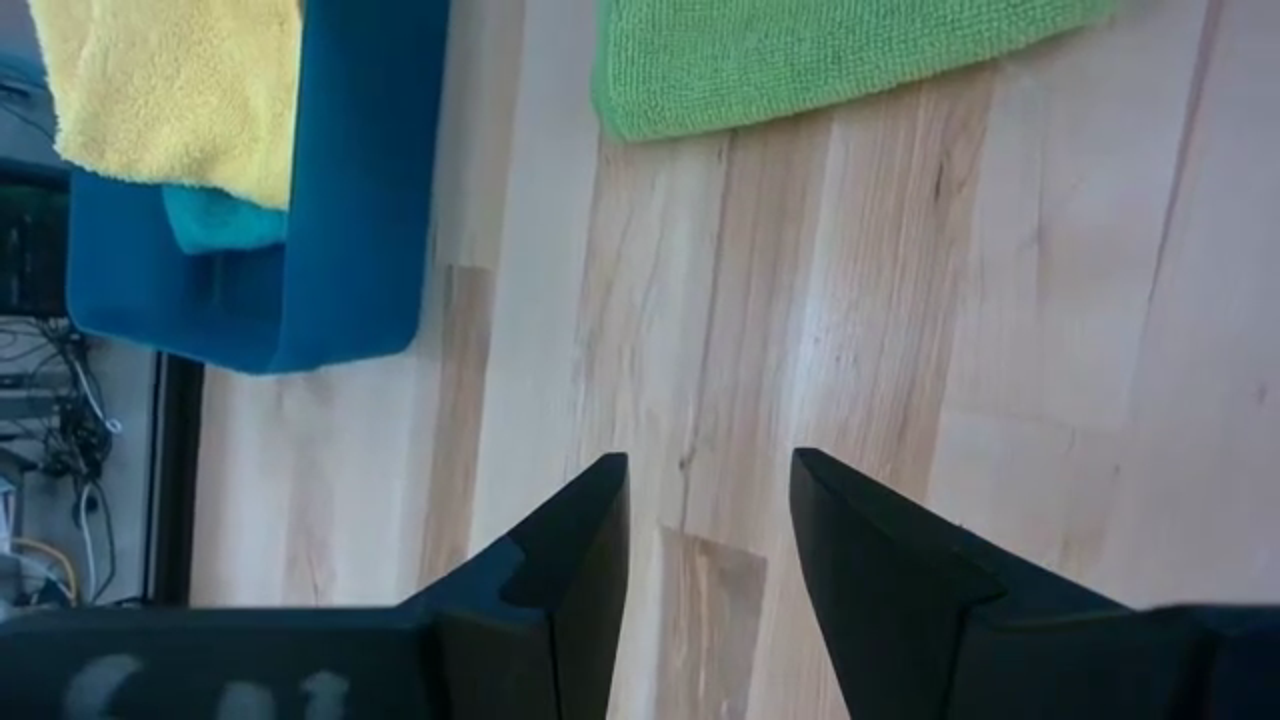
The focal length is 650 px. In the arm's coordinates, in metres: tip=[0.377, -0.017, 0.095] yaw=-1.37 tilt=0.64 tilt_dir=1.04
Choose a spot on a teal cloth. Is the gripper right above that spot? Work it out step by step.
Teal cloth: at (221, 223)
Where the gripper would land: (842, 445)
Gap right in the image ≈ -0.300 m
Gap up in the image ≈ 0.107 m
Image right, in the arm's axes = (cos(yaw), sin(yaw)) = (cos(-1.37), sin(-1.37)) = (0.199, -0.980)
Image up, in the arm's axes = (-sin(yaw), cos(yaw)) = (0.980, 0.199)
Move = gap right × image right + gap up × image up = -0.300 × (0.199, -0.980) + 0.107 × (0.980, 0.199) = (0.045, 0.315) m
Goal = tip + move = (0.377, -0.017) + (0.045, 0.315) = (0.422, 0.298) m
Distance to move = √(0.045² + 0.315²) = 0.318 m
Lined up (within 0.02 m)? 0.318 ≥ 0.02, so no
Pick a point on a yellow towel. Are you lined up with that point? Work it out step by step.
Yellow towel: at (171, 69)
Where the gripper would land: (842, 445)
Gap right in the image ≈ -0.276 m
Gap up in the image ≈ 0.165 m
Image right, in the arm's axes = (cos(yaw), sin(yaw)) = (cos(-1.37), sin(-1.37)) = (0.199, -0.980)
Image up, in the arm's axes = (-sin(yaw), cos(yaw)) = (0.980, 0.199)
Move = gap right × image right + gap up × image up = -0.276 × (0.199, -0.980) + 0.165 × (0.980, 0.199) = (0.107, 0.303) m
Goal = tip + move = (0.377, -0.017) + (0.107, 0.303) = (0.484, 0.286) m
Distance to move = √(0.107² + 0.303²) = 0.321 m
Lined up (within 0.02 m)? 0.321 ≥ 0.02, so no
